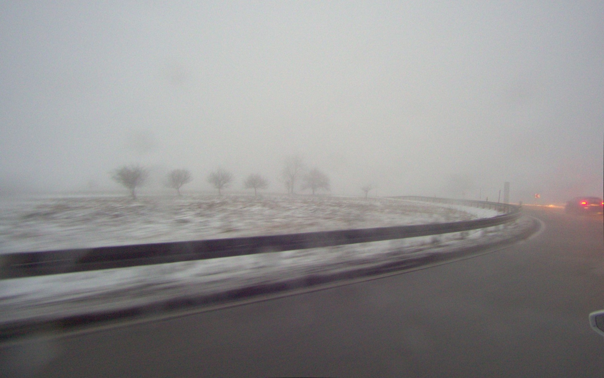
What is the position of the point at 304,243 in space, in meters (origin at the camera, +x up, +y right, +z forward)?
(-0.97, 0.00, 5.95)

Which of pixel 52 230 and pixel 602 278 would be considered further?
pixel 52 230

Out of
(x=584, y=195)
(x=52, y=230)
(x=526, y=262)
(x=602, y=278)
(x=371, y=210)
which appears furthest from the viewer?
(x=584, y=195)

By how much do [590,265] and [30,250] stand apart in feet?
42.0

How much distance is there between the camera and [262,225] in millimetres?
12703

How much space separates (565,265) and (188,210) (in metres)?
18.2

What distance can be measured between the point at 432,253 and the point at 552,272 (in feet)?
7.64

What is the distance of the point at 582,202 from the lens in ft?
81.4

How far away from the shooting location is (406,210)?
76.5ft

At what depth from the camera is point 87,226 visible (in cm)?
1188

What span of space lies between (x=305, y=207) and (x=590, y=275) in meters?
20.6

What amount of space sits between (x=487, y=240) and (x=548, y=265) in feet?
10.8

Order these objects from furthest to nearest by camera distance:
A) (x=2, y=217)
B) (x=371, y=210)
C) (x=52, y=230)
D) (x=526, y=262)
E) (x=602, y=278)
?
1. (x=371, y=210)
2. (x=2, y=217)
3. (x=52, y=230)
4. (x=526, y=262)
5. (x=602, y=278)

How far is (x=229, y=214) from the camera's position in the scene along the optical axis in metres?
17.8

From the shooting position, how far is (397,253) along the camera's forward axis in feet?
24.6

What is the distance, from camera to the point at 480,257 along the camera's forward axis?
7624 millimetres

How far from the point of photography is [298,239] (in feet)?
19.6

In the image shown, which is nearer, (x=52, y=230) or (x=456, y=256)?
(x=456, y=256)

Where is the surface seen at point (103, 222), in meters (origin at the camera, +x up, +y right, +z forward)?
(-1.28, -8.62, 13.28)

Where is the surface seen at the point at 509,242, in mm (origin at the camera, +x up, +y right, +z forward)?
(-1613, 6689, 10097)

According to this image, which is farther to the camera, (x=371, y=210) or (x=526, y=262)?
(x=371, y=210)

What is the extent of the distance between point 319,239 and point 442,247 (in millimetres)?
4070

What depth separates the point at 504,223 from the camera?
13649 mm
